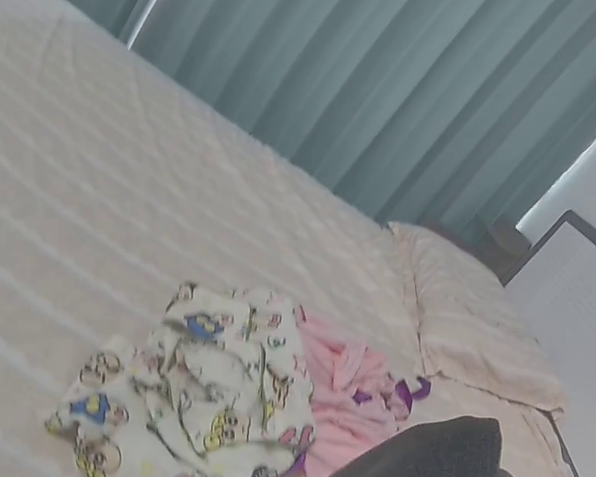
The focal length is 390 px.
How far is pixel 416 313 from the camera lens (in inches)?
34.15

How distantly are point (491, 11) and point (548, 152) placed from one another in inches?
24.87

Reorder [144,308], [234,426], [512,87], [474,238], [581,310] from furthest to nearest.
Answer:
[474,238], [512,87], [581,310], [144,308], [234,426]

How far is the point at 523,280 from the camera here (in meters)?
1.184

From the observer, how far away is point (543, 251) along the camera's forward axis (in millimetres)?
1176

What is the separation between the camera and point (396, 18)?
1.374m

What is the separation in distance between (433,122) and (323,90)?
1.475 feet

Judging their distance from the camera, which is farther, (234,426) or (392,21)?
(392,21)

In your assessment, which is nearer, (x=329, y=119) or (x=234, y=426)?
(x=234, y=426)

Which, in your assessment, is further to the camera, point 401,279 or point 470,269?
point 470,269

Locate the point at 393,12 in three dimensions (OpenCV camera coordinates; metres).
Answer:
(0.300, -0.858, 1.370)

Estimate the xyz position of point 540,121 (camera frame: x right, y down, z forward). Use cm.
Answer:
(94.8, -50.9, 137.5)

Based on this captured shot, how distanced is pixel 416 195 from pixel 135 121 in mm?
1125

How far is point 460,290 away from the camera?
0.947 m

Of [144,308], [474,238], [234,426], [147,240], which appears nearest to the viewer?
[234,426]

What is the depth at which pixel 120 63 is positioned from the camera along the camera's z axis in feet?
3.811

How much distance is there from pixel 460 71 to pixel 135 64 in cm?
113.5

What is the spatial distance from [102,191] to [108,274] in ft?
0.635

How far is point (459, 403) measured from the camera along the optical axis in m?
0.682

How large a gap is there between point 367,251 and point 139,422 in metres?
0.789

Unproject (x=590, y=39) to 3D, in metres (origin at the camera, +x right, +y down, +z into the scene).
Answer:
(1.085, -0.856, 1.193)

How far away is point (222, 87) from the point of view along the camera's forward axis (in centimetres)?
162.0

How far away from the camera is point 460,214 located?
163.3 centimetres
